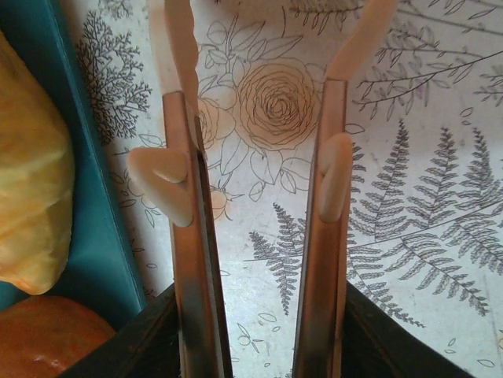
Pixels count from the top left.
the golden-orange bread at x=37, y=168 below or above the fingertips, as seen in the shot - above
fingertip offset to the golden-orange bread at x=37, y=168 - 9.1cm to the left; 2.4cm up; 4.5cm forward
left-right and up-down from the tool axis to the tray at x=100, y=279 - 8.7cm to the left; 4.7cm down
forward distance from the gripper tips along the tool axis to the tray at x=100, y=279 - 5.7cm
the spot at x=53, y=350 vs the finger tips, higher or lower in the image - lower
